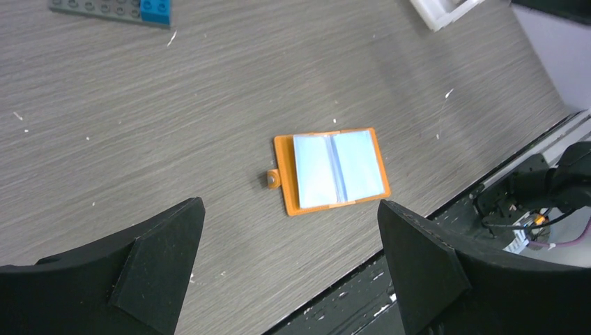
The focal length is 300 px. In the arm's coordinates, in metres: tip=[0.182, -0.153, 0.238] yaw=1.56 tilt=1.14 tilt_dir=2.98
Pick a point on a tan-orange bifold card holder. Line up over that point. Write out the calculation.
Tan-orange bifold card holder: pixel (288, 179)
Where the gripper would land: (231, 227)
Gap right in the image ≈ 0.067 m
Gap up in the image ≈ 0.062 m
Image right, in the arm's axes = (cos(yaw), sin(yaw)) = (cos(1.56), sin(1.56)) = (0.011, 1.000)
Image up, in the arm's axes = (-sin(yaw), cos(yaw)) = (-1.000, 0.011)
Move = gap right · image right + gap up · image up = 0.067 · (0.011, 1.000) + 0.062 · (-1.000, 0.011) = (-0.061, 0.068) m
Target = tip + move = (0.182, -0.153) + (-0.061, 0.068) = (0.121, -0.085) m
Distance to move = √((-0.061)² + 0.068²) = 0.091 m
Lined up before the move (within 0.02 m)? 0.091 ≥ 0.02, so no
